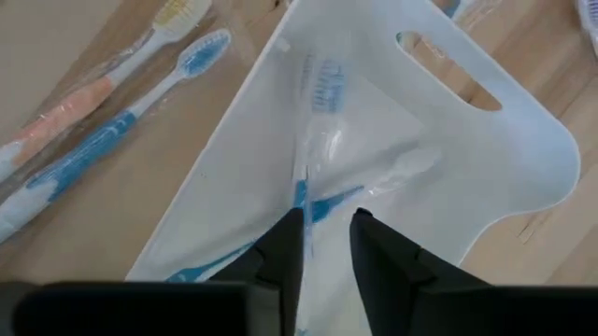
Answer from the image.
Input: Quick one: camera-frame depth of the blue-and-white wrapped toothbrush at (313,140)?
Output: About 17 centimetres.
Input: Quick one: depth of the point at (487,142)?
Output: About 15 centimetres.
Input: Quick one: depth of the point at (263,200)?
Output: About 18 centimetres.
